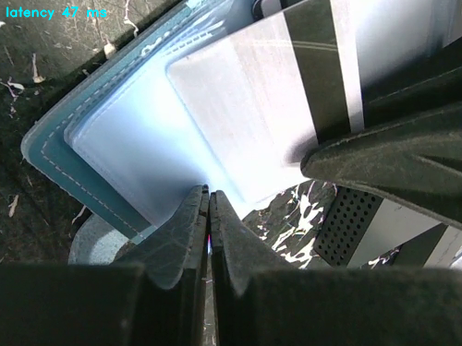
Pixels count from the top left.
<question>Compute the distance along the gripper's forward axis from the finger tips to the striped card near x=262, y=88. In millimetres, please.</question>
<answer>about 11 millimeters</answer>
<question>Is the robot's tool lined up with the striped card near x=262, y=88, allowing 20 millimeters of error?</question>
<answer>no</answer>
